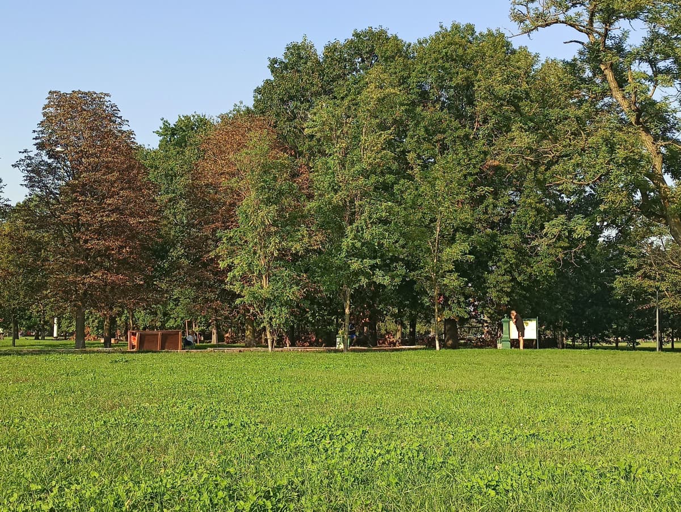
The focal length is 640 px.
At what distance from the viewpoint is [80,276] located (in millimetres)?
29859

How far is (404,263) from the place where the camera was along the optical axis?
33.2 meters

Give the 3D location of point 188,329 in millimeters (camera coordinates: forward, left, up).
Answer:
(54250, 12819, -6182)

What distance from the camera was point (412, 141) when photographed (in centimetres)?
3616

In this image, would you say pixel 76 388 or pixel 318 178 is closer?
pixel 76 388

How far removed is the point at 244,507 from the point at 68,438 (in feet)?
11.0

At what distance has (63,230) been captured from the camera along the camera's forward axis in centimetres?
3189

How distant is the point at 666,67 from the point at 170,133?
129ft

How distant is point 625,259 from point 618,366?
27779 mm

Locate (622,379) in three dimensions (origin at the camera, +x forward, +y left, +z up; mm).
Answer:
(14758, -6473, -2842)

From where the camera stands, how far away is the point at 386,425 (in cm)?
783

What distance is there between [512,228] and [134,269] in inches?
783

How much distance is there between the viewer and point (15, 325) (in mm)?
51062

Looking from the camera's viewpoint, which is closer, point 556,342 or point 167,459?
point 167,459

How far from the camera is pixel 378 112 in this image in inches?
1366

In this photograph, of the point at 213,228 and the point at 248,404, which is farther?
the point at 213,228

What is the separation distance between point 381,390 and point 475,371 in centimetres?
557

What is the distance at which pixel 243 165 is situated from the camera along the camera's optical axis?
28.5 m

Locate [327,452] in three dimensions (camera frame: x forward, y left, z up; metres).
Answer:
(6.18, 0.13, -1.89)

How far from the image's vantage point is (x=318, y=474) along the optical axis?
535cm

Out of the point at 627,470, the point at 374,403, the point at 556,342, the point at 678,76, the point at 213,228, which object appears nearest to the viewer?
the point at 627,470

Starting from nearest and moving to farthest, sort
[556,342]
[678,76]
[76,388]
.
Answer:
[76,388]
[678,76]
[556,342]

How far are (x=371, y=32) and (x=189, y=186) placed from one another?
15.4 m
